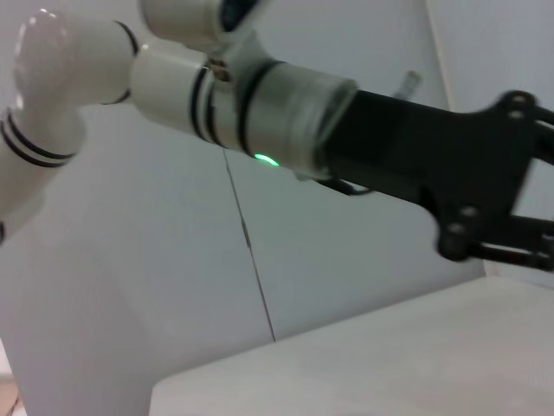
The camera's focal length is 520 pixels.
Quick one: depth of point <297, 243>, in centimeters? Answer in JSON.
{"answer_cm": 89.7}
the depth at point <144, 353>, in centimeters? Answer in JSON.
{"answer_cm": 85.4}
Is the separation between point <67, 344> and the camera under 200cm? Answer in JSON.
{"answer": true}
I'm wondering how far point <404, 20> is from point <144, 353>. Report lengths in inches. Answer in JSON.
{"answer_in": 27.8}
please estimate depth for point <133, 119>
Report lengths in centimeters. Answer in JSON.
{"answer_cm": 82.3}
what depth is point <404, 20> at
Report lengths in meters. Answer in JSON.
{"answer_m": 0.905}
